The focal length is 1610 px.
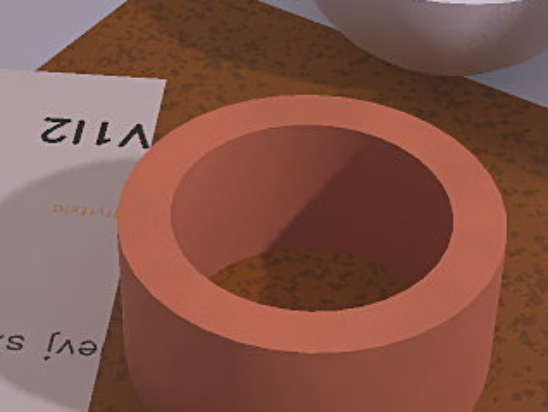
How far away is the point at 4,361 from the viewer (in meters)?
0.456

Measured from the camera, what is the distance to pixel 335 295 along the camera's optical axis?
478mm

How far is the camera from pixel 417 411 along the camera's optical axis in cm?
41.9

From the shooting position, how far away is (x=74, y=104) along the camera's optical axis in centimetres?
54.7

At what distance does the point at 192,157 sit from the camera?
450mm

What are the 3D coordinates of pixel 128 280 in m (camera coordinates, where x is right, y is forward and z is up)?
(-0.038, 0.423, -0.019)

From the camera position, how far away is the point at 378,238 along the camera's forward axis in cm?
48.2

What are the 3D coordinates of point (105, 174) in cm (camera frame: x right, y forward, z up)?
(-5.4, 51.9, 1.0)

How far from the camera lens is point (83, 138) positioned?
1.747ft

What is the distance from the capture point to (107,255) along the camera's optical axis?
49.0 cm

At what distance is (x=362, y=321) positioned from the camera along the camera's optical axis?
0.402m
